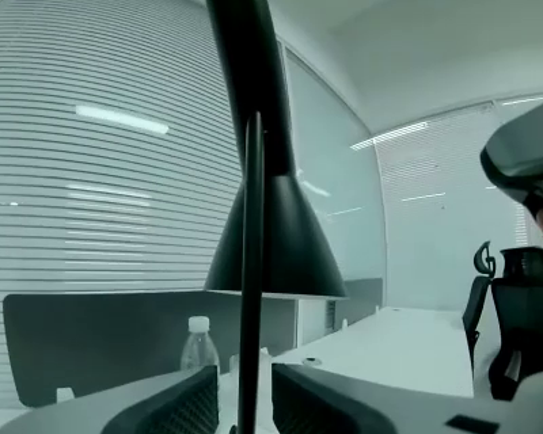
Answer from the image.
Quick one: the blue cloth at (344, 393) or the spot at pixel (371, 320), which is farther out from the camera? not visible
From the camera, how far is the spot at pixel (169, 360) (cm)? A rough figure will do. 35
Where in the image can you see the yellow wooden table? not in frame
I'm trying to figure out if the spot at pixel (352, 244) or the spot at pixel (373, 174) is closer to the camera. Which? spot at pixel (352, 244)
